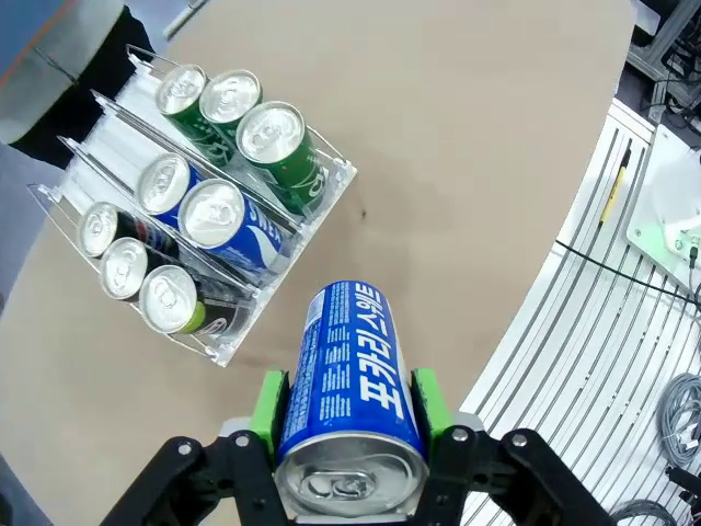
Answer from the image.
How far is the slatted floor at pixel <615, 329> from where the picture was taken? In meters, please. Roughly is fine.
approx. 0.48 meters
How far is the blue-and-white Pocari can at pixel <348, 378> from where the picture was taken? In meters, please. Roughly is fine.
approx. 0.12 meters
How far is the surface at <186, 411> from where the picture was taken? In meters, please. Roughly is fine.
approx. 0.39 meters
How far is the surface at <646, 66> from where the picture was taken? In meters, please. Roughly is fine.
approx. 1.12 meters
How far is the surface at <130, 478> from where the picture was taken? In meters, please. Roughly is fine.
approx. 0.38 meters
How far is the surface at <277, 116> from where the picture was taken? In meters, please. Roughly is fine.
approx. 0.28 meters
